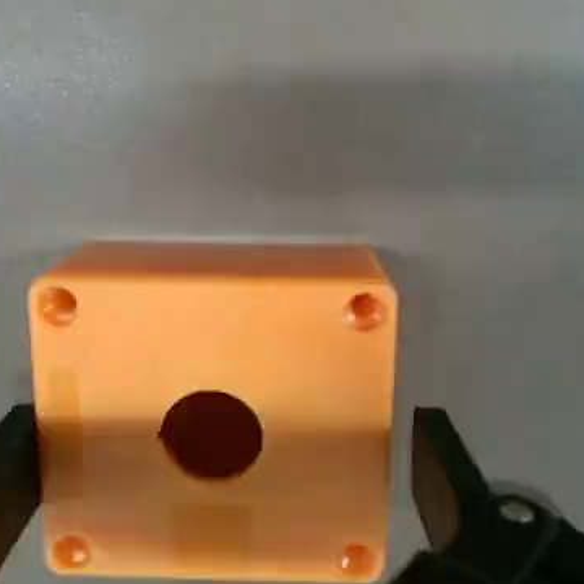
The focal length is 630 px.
In the left-right direction, the orange box at (216, 378) is displaced from the claw by 0.2 cm to the left.
From the hand camera's perspective, the orange box at (216, 378) is offset from the gripper centerline by 1.8 cm up.
